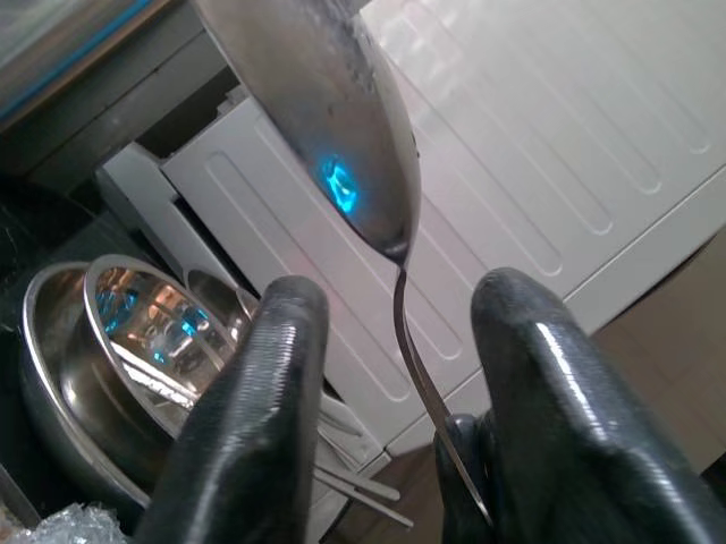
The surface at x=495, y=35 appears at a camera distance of 58.0cm.
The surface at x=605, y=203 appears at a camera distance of 56.0cm.
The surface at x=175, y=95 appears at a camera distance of 34.7cm.
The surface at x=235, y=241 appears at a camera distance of 56.2cm.
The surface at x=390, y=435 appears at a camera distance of 55.8cm.
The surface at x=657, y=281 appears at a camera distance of 56.0cm.
